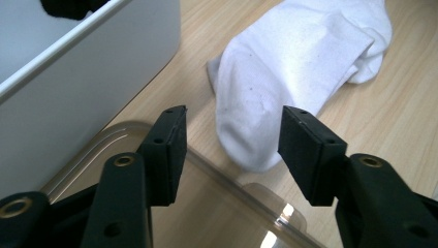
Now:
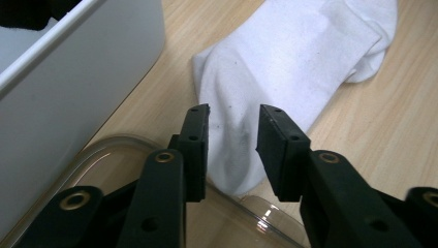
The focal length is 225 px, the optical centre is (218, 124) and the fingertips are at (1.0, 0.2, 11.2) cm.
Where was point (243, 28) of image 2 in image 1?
[254, 27]
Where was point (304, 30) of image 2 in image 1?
[305, 36]
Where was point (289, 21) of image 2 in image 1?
[293, 27]
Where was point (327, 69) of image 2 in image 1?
[327, 69]
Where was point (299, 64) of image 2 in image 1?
[301, 65]
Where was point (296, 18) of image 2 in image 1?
[299, 25]
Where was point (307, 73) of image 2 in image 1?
[308, 73]
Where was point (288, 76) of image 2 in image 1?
[292, 76]
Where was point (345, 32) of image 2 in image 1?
[341, 37]
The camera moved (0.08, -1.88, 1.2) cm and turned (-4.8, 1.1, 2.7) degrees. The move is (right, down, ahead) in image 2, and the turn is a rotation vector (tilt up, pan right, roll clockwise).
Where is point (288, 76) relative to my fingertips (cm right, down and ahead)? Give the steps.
In image 1: (292, 76)
Lens distortion: small
Without the rotation = (292, 76) rotated by (4.8, -1.1, -2.7) degrees = (286, 53)
Shift in y = 53 - 76 = -23 px
Pixels from centre = 53 - 124 = -71 px
Depth = (focal length · move down - pixels from centre · move ahead) / shift = (225 · (-1.88) - (-71) · 1.2) / (-23) = (-423 - (-85.2)) / (-23) = -337.8 / (-23) = 14.7 cm
Right of the camera = (x - centre x) · depth / focal length = (288 - 218) · 14.7 / 225 = 4.6 cm
Down from the camera = (y - centre y) · depth / focal length = (76 - 124) · 14.7 / 225 = -3.1 cm
From the fingertips = (right, down, depth) - fingertips = (4.6, -3.1, 14.7) - (1.0, 0.2, 11.2) = (3.6, -3.3, 3.5) cm
Between the fingers? no
